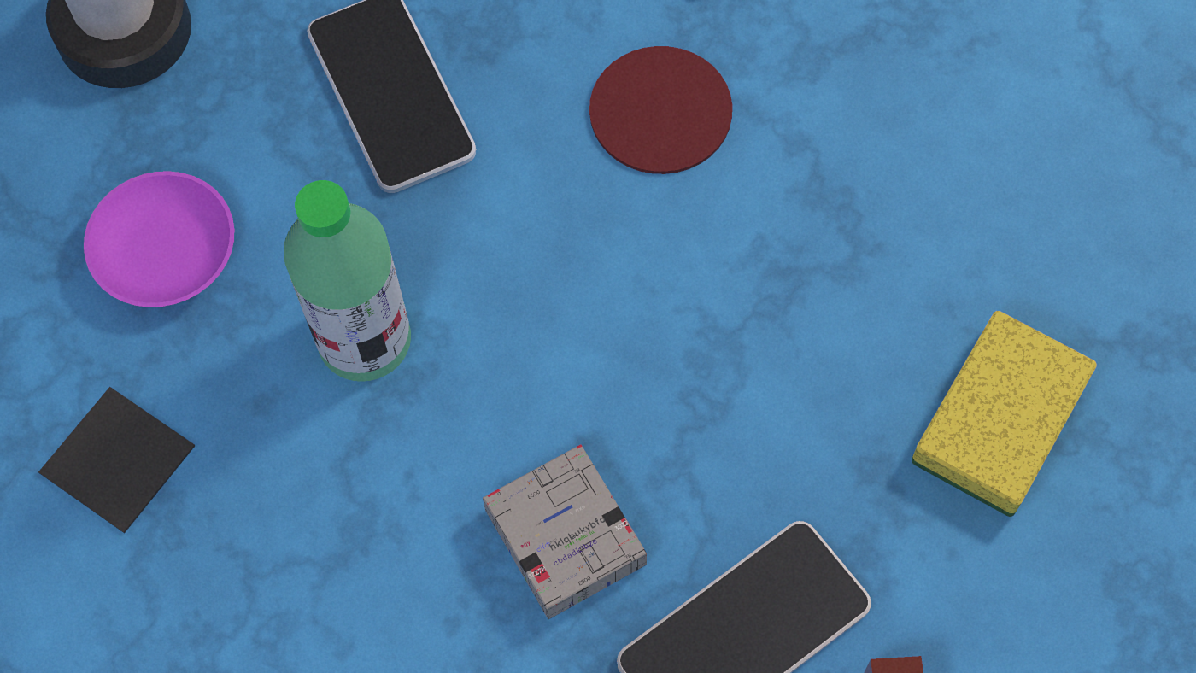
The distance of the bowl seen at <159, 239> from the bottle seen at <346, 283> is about 0.23m.
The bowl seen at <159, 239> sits 1.31m from the camera.
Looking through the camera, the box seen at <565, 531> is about 1.20m away.
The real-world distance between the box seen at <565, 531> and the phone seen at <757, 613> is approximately 0.13m.
